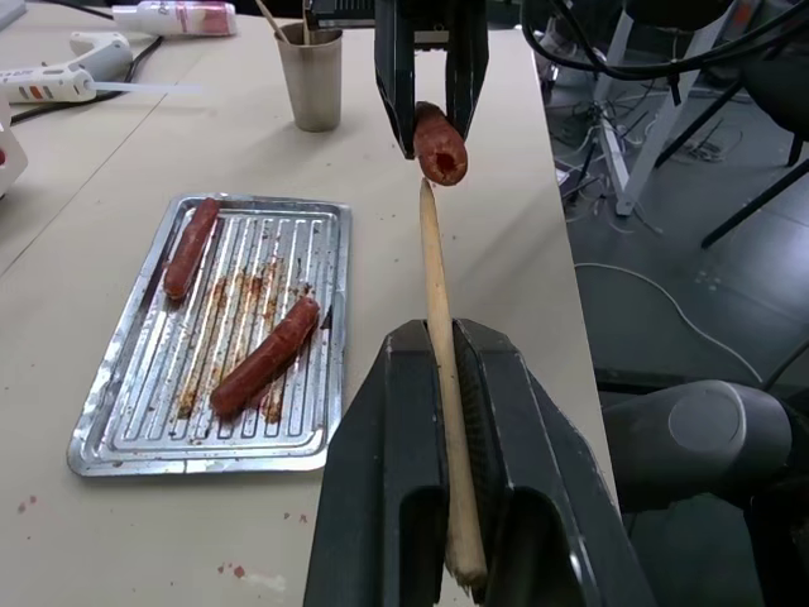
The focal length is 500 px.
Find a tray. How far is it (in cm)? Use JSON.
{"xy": [321, 228], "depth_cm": 37.8}
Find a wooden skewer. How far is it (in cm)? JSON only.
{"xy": [435, 297], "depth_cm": 10.4}
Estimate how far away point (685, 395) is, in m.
0.424
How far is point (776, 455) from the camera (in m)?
0.370
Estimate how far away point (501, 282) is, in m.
0.352
